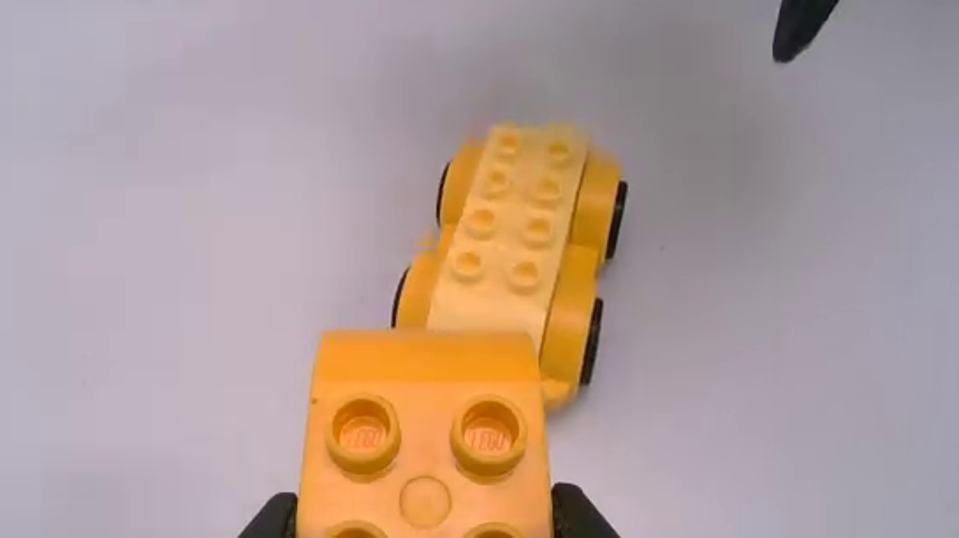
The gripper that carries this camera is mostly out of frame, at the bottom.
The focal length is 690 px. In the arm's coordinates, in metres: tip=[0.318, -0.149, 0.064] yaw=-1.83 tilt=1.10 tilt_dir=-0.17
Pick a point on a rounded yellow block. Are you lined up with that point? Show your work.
Rounded yellow block: at (424, 505)
Going straight down, the gripper lands at: (425, 529)
Offset right in the picture ≈ 0.002 m
Offset up in the picture ≈ 0.000 m
Picture right, in the arm's axes = (cos(yaw), sin(yaw)) = (cos(-1.83), sin(-1.83)) = (-0.256, -0.967)
Picture up, in the arm's axes = (-sin(yaw), cos(yaw)) = (0.967, -0.256)
Move = offset right × picture right + offset up × picture up = 0.002 × (-0.256, -0.967) + 0.000 × (0.967, -0.256) = (-0.001, -0.002) m
New position = tip + move = (0.318, -0.149) + (-0.001, -0.002) = (0.317, -0.151) m
Length of the move = √((-0.001)² + (-0.002)²) = 0.002 m
Lined up (within 0.02 m)? 0.002 < 0.02, so yes
